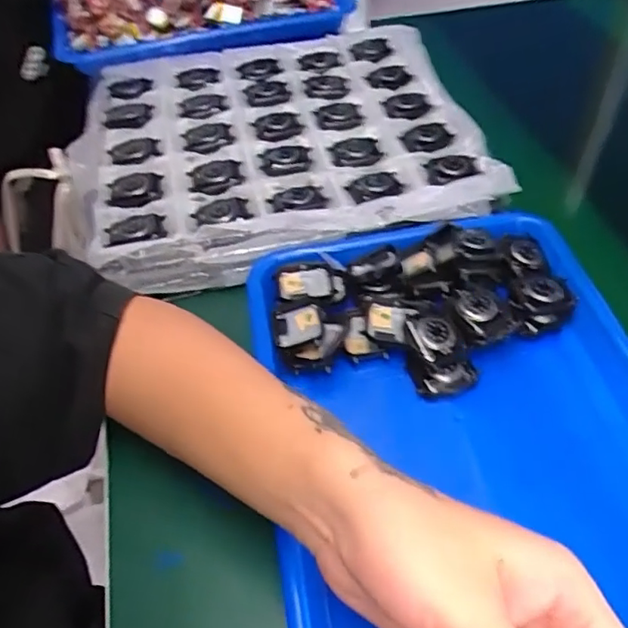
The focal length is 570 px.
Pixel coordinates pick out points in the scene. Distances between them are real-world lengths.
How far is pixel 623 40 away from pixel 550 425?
0.74m

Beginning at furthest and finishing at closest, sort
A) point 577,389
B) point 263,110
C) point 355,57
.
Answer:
point 355,57 > point 263,110 > point 577,389

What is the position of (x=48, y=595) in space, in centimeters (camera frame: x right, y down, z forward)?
(-18.3, 19.5, 40.3)

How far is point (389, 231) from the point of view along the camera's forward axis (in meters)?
0.47

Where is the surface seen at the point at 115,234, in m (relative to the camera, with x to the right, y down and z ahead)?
(-0.154, -0.061, 0.469)

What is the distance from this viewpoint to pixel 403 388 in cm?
39.3

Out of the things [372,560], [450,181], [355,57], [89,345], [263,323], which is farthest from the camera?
[355,57]

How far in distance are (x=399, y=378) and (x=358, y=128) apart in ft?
0.88

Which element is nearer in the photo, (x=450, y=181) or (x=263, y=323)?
(x=263, y=323)

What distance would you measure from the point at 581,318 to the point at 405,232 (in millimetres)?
153

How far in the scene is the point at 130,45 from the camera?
2.179 feet

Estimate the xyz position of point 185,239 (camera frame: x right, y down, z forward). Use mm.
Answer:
(-99, -57, 461)

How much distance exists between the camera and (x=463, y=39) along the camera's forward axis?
896 mm

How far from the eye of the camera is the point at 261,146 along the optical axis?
1.780 ft

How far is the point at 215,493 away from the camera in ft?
1.16

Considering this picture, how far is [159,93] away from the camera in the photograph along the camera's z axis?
0.61m

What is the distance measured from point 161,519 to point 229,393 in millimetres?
113

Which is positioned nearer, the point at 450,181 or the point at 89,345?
the point at 89,345

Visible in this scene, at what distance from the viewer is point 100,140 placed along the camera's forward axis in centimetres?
56.5

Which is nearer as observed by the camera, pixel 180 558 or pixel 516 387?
pixel 180 558

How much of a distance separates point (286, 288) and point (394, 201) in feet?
0.36

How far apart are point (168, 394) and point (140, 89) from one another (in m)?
0.42

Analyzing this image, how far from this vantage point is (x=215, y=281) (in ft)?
1.56
